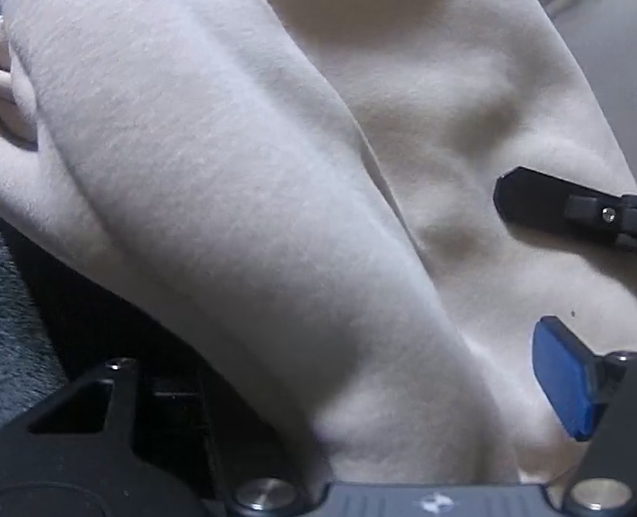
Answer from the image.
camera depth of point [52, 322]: 14.4 cm.
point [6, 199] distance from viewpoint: 11.1 cm.
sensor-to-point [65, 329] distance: 14.6 cm.
